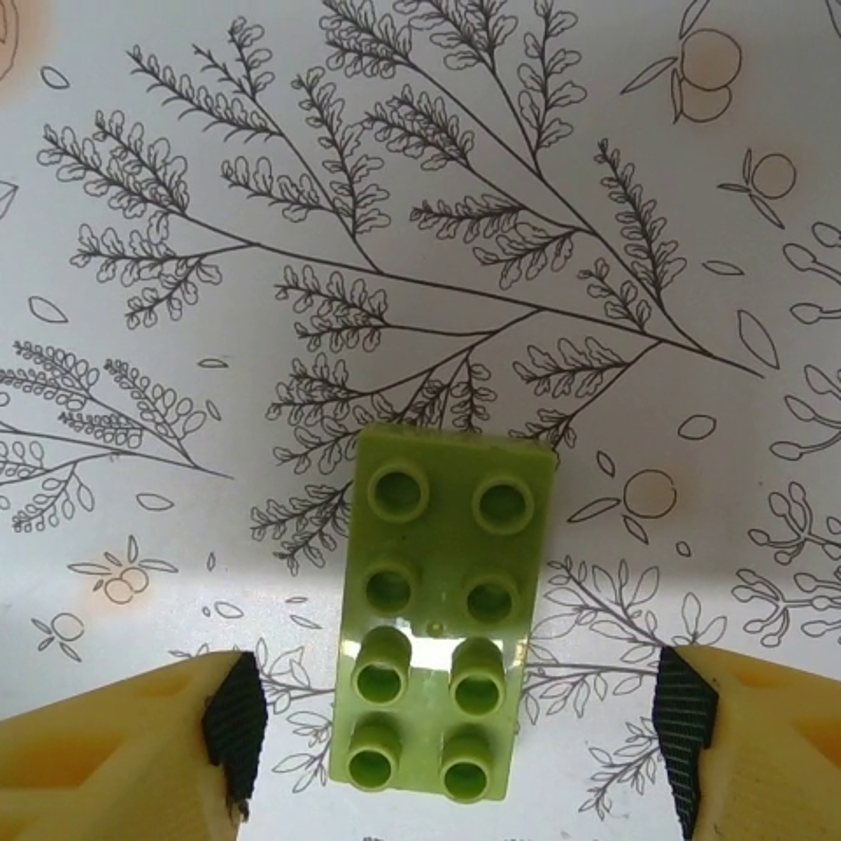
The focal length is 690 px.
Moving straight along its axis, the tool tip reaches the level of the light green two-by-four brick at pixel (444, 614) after 1.8 cm.
